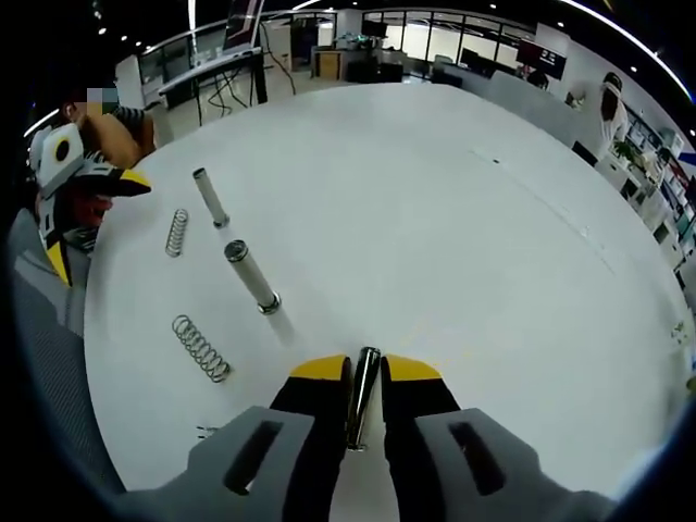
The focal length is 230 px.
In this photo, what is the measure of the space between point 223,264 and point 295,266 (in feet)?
0.20

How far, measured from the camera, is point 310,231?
0.18 m

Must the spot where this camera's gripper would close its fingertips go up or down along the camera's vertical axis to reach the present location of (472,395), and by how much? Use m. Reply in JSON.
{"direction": "down", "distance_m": 0.020}

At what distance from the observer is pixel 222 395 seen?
0.10 m

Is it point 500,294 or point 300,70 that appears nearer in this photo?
point 500,294

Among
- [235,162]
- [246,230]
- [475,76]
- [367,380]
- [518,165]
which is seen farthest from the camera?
[475,76]

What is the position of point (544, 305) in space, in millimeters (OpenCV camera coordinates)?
(156, 39, 142)

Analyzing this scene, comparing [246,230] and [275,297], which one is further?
[246,230]

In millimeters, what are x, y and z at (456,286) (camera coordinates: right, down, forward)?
(71, 21, 154)

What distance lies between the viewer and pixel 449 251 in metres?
0.17

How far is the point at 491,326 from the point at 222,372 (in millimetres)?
176

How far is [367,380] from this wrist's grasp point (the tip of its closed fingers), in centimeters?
1.5

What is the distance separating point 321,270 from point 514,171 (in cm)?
32.5

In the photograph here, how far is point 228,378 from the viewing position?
0.11 metres

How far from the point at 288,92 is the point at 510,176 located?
3.65 meters

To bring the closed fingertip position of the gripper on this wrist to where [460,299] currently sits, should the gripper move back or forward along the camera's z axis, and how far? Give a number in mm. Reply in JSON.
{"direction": "forward", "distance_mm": 22}

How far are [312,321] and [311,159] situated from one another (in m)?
0.20

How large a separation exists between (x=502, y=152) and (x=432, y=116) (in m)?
0.16

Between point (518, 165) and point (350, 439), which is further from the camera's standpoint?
point (518, 165)

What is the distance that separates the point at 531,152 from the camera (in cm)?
35.0

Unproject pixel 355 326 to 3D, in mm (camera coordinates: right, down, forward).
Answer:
(-1, 42, 135)

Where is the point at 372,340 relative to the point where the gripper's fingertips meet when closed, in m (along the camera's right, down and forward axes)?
(0.005, -0.013, 0.005)

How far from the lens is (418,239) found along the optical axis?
7.07 inches

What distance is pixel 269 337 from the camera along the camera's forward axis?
5.05 inches

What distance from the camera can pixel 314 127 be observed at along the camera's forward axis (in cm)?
31.9

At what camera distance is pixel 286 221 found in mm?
188

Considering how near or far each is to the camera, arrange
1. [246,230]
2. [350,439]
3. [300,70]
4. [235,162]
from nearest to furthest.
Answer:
[350,439]
[246,230]
[235,162]
[300,70]
